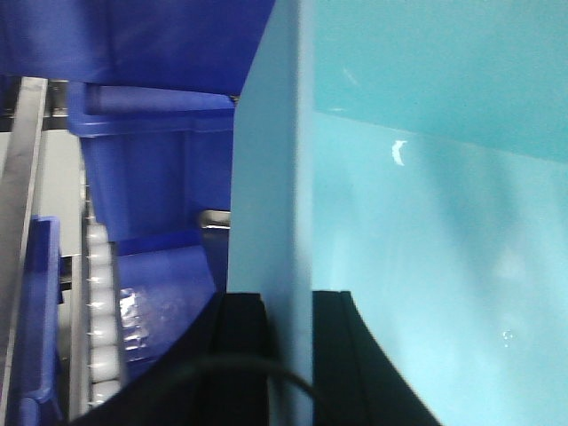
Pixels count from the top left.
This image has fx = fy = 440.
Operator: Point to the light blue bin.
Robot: <425, 222>
